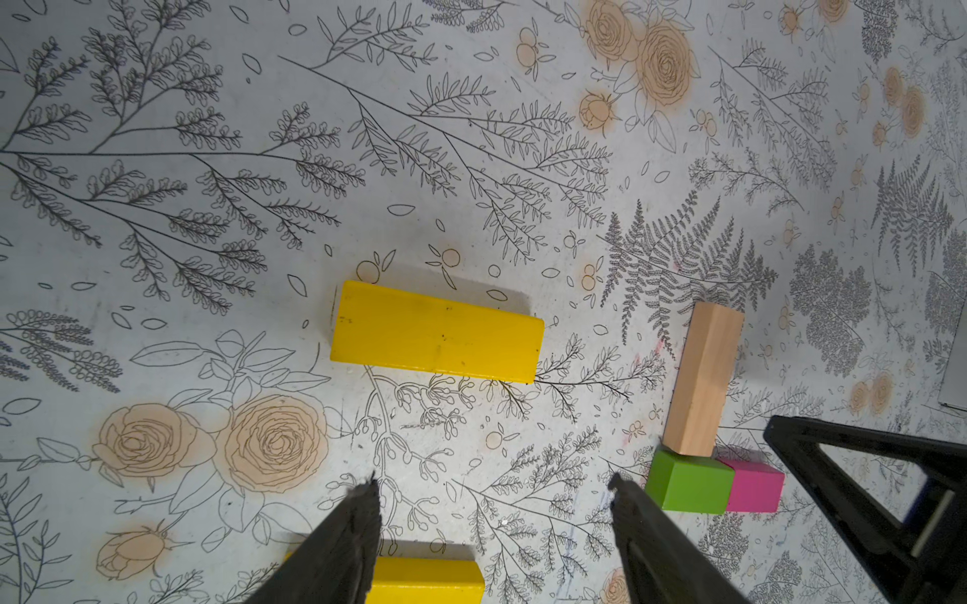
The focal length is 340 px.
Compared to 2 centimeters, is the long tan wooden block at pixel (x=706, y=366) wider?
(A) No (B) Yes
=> (B) Yes
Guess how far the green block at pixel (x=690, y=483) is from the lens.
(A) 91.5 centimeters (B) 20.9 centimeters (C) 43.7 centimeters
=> (B) 20.9 centimeters
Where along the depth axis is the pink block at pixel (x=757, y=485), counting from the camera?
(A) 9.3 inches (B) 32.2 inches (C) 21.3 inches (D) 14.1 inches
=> (A) 9.3 inches
